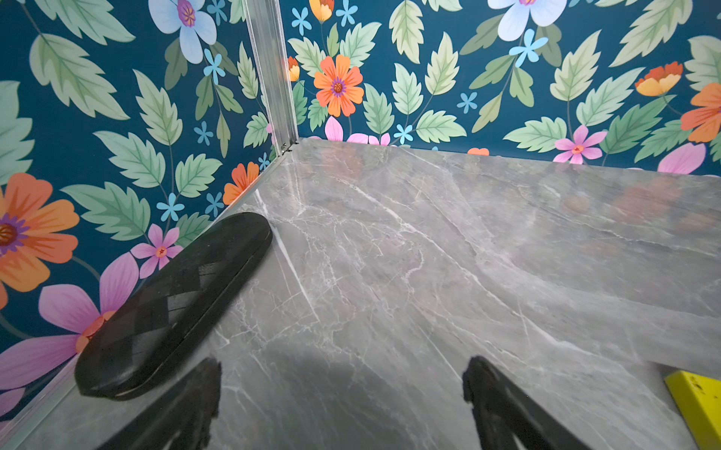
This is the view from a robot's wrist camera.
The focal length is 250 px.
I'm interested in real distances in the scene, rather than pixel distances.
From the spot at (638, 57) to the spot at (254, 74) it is 494 mm.
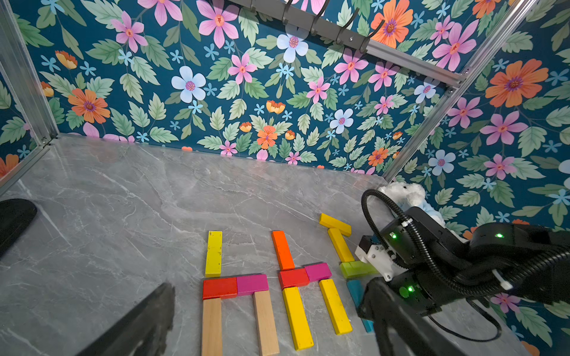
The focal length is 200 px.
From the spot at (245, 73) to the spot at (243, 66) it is 15 mm.
